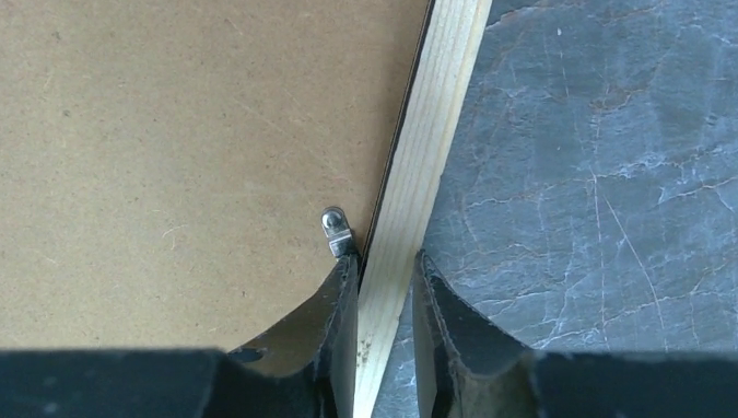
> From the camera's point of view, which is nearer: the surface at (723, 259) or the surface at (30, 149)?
Looking at the surface at (723, 259) and the surface at (30, 149), what sits nearer the lens is the surface at (30, 149).
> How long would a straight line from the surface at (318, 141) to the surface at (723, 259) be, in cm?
The straight-line distance between the surface at (318, 141) and the surface at (723, 259) is 16.1cm.
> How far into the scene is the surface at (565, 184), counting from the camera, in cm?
Looking through the camera, the surface at (565, 184) is about 16.1cm away.
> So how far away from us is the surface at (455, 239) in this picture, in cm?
The range from the camera to the surface at (455, 239) is 16.5cm.
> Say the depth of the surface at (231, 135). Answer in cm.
Along the camera's viewing axis, the surface at (231, 135) is 13.9cm out.
